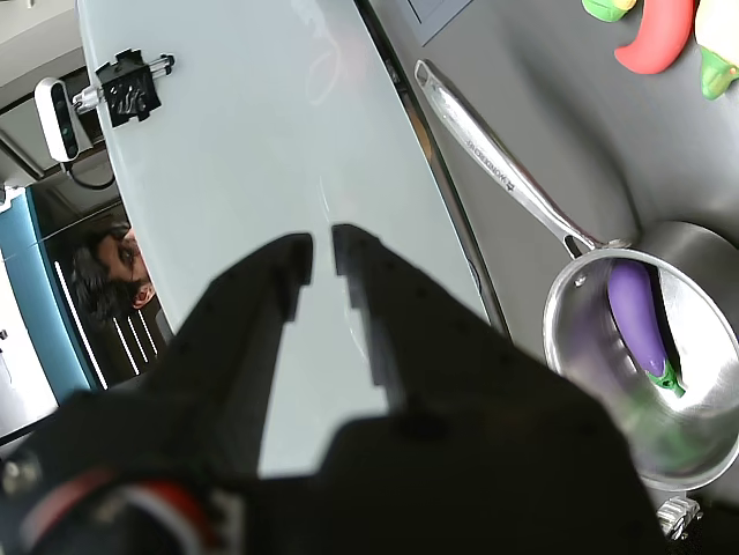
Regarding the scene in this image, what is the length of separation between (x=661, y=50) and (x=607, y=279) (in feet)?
0.70

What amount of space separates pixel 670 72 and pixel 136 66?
579 millimetres

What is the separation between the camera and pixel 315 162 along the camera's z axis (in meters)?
0.58

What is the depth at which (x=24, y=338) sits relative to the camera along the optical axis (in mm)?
3037

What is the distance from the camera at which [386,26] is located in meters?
0.58

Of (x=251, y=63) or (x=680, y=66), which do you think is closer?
(x=680, y=66)

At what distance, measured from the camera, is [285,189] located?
56.9 cm

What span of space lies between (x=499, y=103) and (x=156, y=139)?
0.39m

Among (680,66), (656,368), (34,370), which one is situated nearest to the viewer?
(680,66)

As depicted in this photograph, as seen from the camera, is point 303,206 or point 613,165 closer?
point 613,165

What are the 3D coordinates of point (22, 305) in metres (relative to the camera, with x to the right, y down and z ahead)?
(-2.524, 0.189, 3.023)

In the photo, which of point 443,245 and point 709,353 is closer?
point 709,353

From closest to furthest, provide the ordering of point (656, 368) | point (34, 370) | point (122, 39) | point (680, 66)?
1. point (680, 66)
2. point (656, 368)
3. point (122, 39)
4. point (34, 370)

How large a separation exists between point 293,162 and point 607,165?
1.155 feet

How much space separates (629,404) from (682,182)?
0.21 meters

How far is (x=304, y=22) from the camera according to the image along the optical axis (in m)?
0.58

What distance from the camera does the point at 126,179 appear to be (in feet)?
1.73

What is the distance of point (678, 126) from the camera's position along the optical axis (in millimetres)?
299

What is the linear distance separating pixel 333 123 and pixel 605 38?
35.1cm

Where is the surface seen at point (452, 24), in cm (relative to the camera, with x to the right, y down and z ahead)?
(10.4, -28.2, 48.1)

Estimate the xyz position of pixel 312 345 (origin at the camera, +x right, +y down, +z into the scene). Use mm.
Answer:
(-51, 73, 562)

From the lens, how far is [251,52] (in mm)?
563

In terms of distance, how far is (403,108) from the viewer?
60.7 centimetres
